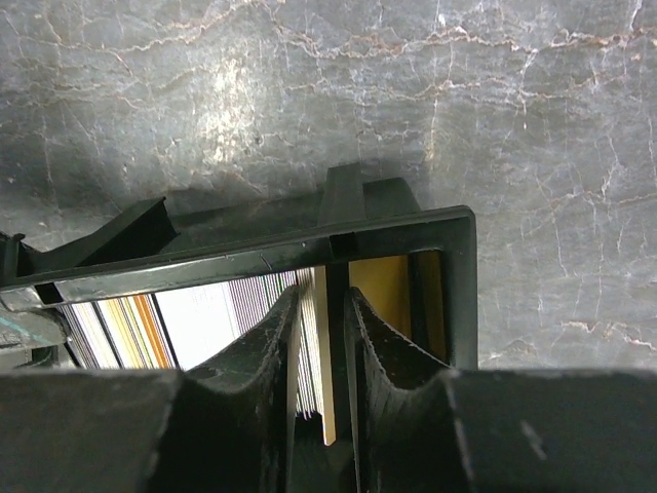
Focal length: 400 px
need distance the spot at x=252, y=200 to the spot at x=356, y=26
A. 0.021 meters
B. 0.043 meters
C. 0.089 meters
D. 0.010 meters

C

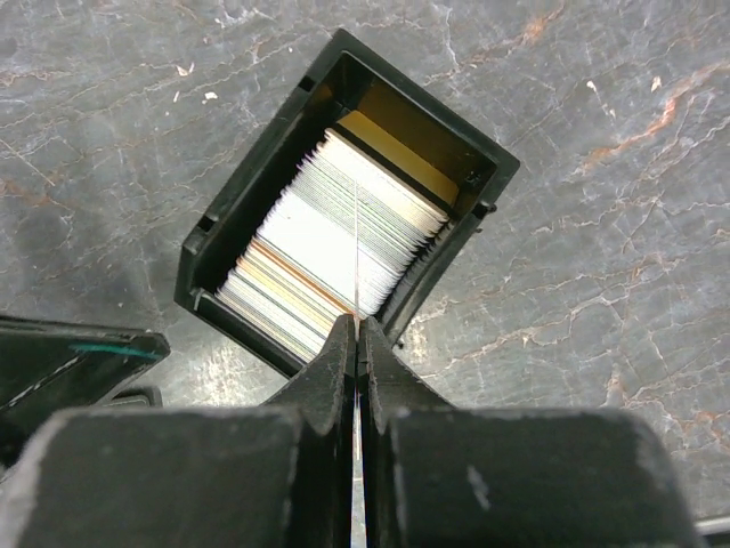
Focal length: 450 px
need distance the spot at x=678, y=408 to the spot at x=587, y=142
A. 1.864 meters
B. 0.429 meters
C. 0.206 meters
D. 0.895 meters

C

